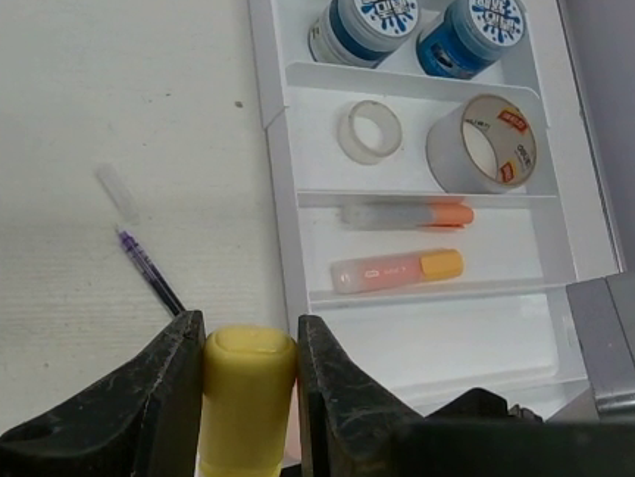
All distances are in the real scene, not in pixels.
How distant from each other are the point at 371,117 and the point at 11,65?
0.278 meters

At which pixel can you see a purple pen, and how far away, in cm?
[150, 273], 38.6 cm

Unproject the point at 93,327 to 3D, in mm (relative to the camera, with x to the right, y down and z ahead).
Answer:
(-147, 58, 367)

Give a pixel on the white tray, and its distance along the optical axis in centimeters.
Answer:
(272, 125), 44.4 centimeters

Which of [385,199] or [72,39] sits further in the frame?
[385,199]

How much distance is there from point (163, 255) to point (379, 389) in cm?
32.7

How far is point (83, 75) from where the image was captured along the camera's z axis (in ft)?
1.328

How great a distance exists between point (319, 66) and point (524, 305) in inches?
10.90

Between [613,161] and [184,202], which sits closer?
[184,202]

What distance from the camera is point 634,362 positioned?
12.4 cm

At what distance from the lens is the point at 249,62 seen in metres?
0.469

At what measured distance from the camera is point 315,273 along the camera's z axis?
444mm

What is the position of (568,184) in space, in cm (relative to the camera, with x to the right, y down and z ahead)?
(25.2, -5.4, 60.4)

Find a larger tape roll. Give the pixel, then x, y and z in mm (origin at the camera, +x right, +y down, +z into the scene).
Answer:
(485, 143), at (153, -86, 543)

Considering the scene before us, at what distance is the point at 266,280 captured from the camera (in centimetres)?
43.0

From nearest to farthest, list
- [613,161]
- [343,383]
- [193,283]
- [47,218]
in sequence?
[343,383]
[47,218]
[193,283]
[613,161]

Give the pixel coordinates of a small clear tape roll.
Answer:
[374,133]

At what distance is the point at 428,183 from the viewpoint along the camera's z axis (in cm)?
51.5

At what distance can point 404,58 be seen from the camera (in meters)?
0.539

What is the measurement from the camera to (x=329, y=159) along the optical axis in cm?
47.6

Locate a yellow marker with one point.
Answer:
(247, 398)

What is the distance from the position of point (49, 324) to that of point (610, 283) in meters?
0.325
